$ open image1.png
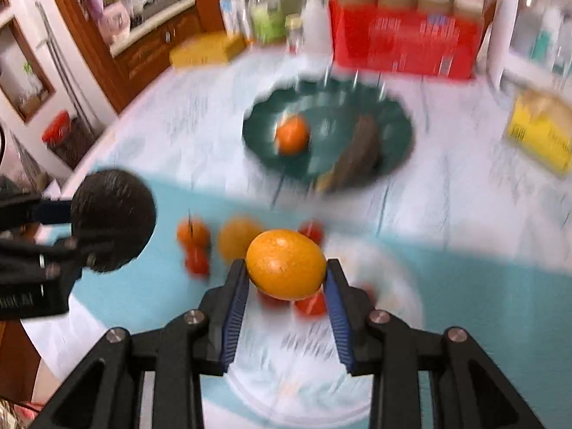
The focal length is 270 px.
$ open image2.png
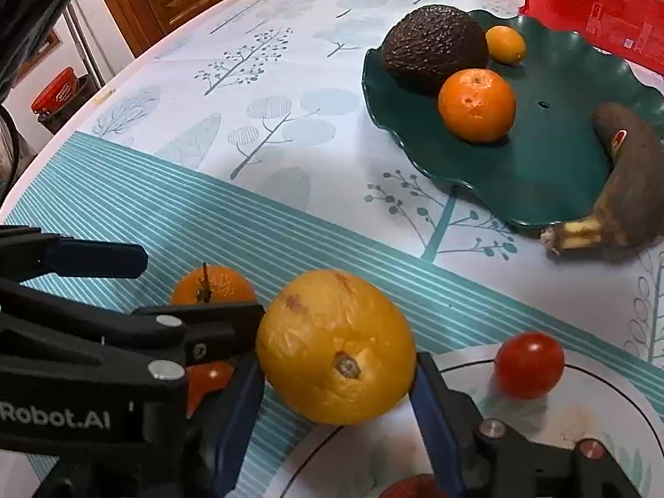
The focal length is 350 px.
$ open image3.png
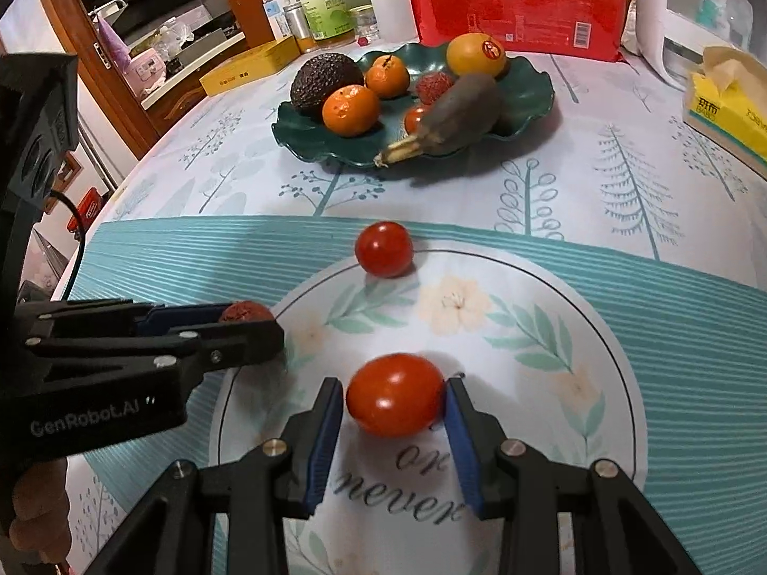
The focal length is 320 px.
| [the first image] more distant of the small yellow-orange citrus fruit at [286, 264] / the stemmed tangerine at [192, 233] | the stemmed tangerine |
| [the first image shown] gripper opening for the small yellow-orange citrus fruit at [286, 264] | 3.5 centimeters |
